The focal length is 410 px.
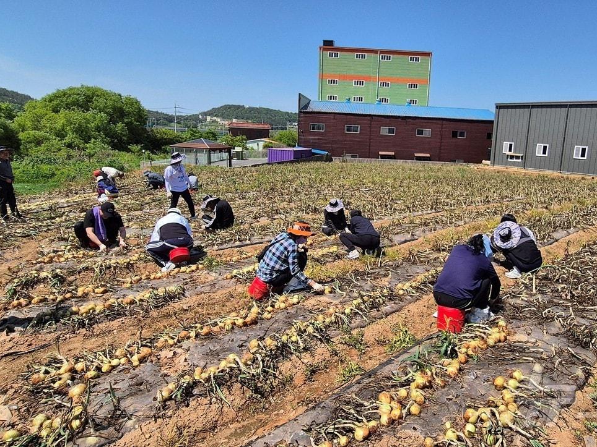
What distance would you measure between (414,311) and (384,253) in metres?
2.67

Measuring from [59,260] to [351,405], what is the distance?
6.94m

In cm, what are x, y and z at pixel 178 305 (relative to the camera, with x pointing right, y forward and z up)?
(-179, 642, -123)

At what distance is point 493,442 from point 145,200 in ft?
46.9

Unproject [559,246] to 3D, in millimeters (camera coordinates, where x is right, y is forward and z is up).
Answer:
(6204, 9396, -542)

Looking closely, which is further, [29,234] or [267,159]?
[267,159]

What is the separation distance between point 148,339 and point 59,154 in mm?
30681

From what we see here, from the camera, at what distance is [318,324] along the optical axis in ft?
18.0

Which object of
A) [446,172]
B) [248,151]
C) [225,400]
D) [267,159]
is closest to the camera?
[225,400]

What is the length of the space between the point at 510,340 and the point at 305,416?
114 inches

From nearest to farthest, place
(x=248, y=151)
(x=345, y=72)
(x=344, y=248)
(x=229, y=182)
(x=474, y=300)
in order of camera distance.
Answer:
1. (x=474, y=300)
2. (x=344, y=248)
3. (x=229, y=182)
4. (x=248, y=151)
5. (x=345, y=72)

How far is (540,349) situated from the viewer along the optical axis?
15.5 feet

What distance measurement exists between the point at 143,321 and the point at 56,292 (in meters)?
1.87

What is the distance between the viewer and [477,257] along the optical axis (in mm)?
5405

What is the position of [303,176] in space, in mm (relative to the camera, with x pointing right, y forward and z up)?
(296, 22292, 2533)

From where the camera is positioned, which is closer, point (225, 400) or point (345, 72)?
point (225, 400)

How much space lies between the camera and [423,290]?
6927mm

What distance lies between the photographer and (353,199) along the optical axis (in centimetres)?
1550

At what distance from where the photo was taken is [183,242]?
310 inches

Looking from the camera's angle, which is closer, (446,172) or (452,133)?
(446,172)

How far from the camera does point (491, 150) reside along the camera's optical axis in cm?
3324

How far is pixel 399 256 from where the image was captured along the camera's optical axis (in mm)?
8672

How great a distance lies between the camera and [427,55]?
56832 millimetres
